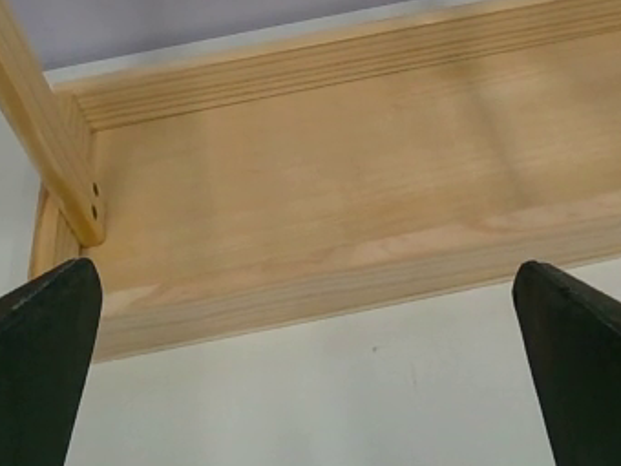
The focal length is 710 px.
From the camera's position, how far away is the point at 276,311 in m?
0.458

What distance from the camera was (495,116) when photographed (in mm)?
561

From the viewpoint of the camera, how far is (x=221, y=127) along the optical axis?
591 millimetres

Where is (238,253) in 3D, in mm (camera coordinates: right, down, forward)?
(-51, 14, 509)

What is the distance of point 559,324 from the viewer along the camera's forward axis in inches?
5.03

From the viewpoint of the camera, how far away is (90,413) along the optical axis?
45.1 cm

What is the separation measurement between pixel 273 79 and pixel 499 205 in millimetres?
217

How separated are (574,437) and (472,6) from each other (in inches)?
20.40

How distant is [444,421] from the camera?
0.420m

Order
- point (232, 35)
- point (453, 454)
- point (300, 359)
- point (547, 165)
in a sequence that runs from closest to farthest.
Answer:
point (453, 454) < point (300, 359) < point (547, 165) < point (232, 35)

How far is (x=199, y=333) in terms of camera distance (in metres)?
0.465

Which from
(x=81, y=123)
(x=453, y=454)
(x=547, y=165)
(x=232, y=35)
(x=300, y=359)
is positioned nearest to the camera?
(x=453, y=454)

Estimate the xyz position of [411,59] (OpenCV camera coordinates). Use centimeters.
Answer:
(8.6, -14.8, 59.7)

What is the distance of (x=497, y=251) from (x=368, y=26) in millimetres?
236

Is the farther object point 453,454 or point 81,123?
point 81,123

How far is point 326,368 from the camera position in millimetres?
450

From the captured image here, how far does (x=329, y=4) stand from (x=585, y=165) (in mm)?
296

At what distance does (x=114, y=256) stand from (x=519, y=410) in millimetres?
297

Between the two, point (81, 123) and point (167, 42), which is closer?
point (81, 123)

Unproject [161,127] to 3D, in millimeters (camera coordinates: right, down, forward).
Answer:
(-126, -90, 600)

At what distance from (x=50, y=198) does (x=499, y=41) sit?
38.3cm

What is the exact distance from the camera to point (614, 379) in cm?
10.5

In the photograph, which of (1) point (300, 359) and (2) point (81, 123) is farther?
(2) point (81, 123)
